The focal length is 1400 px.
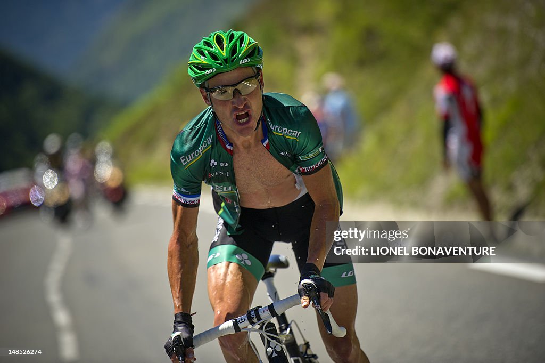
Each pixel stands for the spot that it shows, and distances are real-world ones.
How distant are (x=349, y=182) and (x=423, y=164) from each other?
16.3 feet

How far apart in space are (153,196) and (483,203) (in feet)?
113

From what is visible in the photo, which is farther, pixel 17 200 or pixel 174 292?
pixel 17 200

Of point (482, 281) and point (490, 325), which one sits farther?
point (482, 281)

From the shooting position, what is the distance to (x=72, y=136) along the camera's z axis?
46.8 meters

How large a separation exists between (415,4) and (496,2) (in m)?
11.9

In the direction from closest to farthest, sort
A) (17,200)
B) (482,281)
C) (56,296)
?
1. (482,281)
2. (56,296)
3. (17,200)

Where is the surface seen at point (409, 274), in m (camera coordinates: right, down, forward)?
(1.65, 1.12, 16.89)

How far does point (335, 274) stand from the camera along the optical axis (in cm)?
776

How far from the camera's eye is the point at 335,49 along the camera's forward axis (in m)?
48.4

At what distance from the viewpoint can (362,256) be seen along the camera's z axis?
16672 millimetres

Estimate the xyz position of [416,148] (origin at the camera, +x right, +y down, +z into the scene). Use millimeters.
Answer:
(2856, -644, 27719)

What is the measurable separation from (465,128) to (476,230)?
4.45 feet

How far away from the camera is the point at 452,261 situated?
665 inches

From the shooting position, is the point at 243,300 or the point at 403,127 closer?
the point at 243,300

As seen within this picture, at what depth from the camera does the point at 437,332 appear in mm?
12344

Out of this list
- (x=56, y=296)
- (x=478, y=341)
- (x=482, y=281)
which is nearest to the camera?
(x=478, y=341)

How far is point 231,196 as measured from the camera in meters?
7.81

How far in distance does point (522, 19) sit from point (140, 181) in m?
47.4

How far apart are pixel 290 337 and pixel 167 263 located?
0.90m

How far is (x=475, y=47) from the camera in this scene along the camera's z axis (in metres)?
28.7

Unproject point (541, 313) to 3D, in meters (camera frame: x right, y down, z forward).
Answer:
(2.36, 1.15, 12.27)

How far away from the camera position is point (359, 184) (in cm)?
2980
